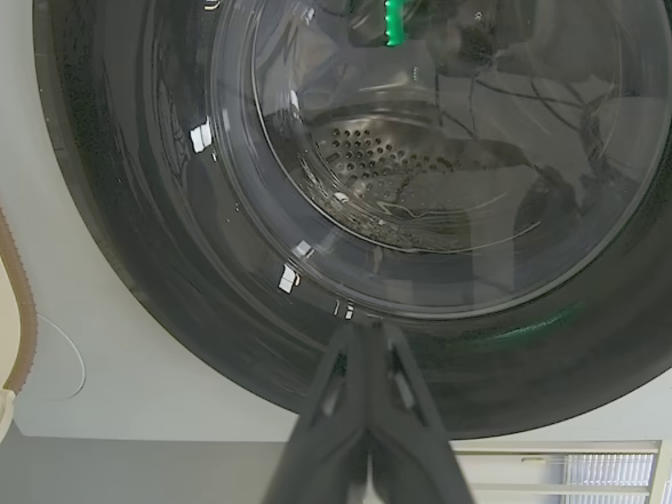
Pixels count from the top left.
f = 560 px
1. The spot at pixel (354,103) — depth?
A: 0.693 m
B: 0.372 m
B: 0.372 m
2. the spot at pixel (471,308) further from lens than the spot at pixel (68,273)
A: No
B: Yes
A: No
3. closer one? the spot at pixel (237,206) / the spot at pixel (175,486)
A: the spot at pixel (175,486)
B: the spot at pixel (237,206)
B: the spot at pixel (237,206)
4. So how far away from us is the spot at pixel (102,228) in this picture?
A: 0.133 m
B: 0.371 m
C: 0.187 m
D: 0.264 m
B: 0.371 m
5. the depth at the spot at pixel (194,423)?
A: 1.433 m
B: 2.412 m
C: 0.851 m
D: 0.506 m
D: 0.506 m
